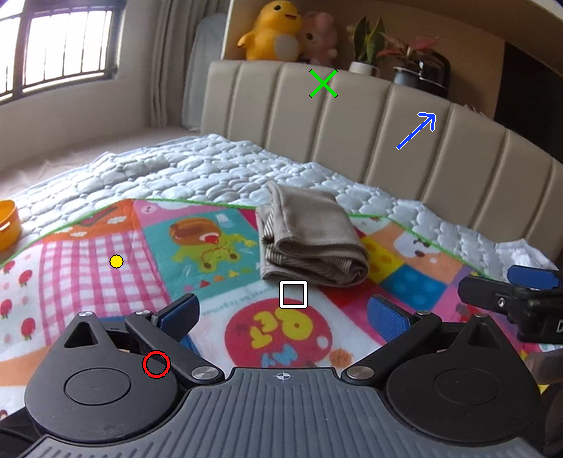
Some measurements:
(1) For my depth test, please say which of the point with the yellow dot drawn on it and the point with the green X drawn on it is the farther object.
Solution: The point with the green X drawn on it.
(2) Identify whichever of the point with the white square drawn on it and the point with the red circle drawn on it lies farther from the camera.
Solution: The point with the white square drawn on it.
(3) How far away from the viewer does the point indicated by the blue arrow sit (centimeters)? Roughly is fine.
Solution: About 59 cm.
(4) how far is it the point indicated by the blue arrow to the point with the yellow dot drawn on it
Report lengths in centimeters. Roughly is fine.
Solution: About 80 cm.
